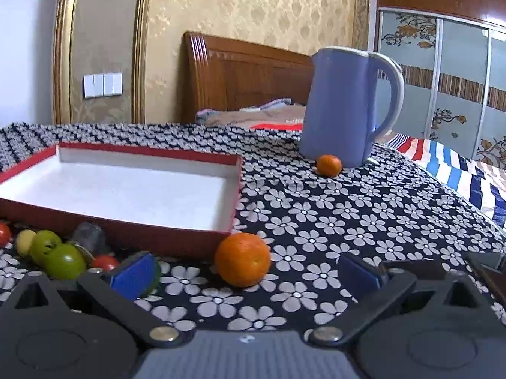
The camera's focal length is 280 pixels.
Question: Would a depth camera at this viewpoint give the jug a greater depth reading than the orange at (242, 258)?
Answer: Yes

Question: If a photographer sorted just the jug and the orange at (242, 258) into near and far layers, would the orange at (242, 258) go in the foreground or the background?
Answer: The foreground

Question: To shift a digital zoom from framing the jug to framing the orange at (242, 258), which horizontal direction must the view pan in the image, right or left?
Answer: Left

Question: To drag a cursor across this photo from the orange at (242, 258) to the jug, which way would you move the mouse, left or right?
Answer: Right

